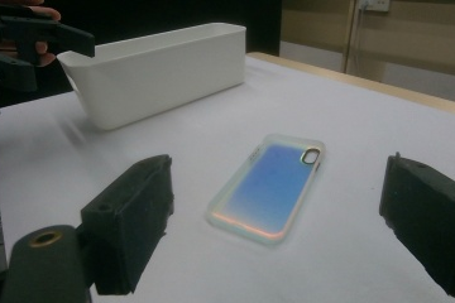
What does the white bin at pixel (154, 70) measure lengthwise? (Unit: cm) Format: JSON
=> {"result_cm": 26}
